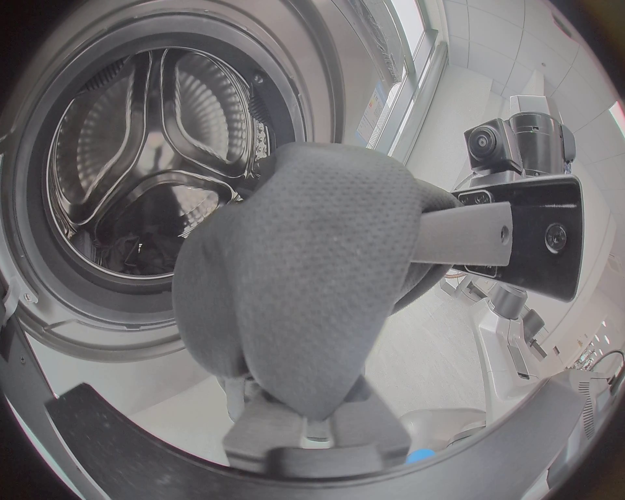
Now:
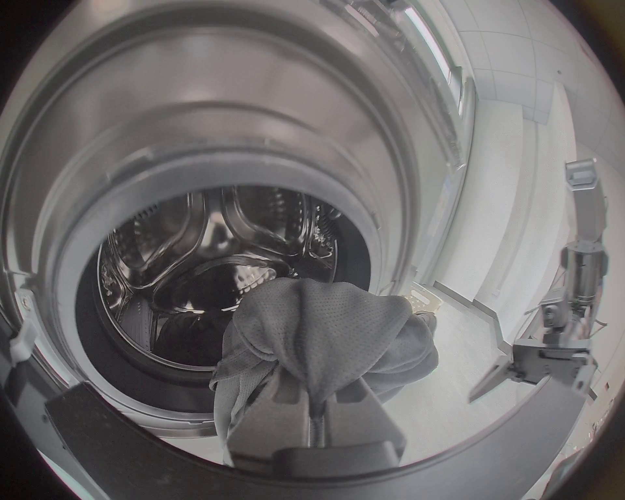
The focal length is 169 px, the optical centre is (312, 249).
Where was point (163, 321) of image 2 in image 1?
[106, 254]
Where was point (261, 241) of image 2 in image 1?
[202, 159]
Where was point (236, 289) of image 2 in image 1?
[180, 214]
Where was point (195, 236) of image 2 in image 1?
[134, 153]
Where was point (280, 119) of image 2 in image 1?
[220, 6]
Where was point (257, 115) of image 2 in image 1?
out of view
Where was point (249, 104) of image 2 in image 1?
out of view
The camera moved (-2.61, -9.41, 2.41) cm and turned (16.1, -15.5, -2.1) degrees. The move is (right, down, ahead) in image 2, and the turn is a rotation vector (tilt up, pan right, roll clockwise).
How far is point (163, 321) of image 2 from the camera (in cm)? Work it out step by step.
Match in image 1: (106, 254)
Lens distortion: too large to triangulate
Depth by eye: about 27.0 cm
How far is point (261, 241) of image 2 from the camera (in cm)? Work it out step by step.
Match in image 1: (202, 159)
Lens distortion: too large to triangulate
Depth by eye: about 40.6 cm
